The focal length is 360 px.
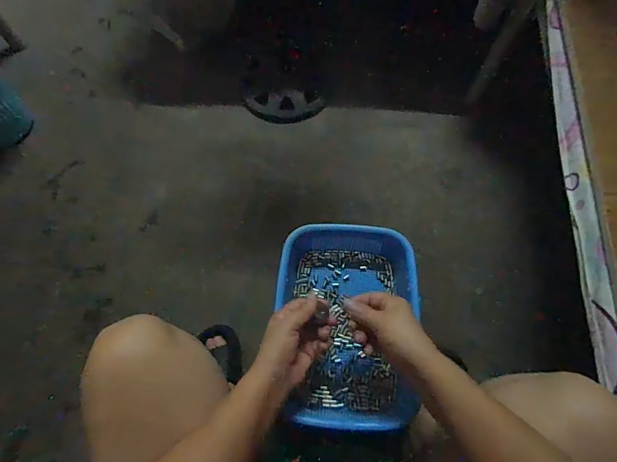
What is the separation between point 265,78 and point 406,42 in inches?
15.92

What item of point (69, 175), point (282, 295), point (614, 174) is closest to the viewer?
point (282, 295)

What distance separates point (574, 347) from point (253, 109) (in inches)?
38.16

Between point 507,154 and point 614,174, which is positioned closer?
point 614,174

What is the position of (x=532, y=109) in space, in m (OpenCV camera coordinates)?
(0.550, -0.299, 0.888)

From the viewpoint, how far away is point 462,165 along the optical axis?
1.007 m

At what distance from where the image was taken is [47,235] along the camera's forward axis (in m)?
0.972

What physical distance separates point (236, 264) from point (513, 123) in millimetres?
812

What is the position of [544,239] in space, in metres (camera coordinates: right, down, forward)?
(0.538, 0.019, 0.825)

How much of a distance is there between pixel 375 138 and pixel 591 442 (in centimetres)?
82.1

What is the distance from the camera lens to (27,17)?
111.9 centimetres

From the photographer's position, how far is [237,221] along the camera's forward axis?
1.005 meters

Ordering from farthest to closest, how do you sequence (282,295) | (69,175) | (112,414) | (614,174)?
(69,175), (614,174), (282,295), (112,414)

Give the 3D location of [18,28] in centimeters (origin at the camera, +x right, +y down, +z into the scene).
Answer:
(-87.9, -61.3, 109.7)

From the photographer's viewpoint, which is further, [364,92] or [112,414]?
[364,92]

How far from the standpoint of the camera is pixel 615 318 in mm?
462

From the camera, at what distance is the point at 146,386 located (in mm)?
411

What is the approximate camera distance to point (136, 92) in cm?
112.4

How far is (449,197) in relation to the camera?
101.4 cm

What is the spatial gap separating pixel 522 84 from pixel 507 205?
0.302m

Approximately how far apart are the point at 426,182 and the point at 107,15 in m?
1.173

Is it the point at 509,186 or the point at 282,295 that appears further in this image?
the point at 509,186

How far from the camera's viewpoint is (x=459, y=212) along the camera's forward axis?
3.245ft
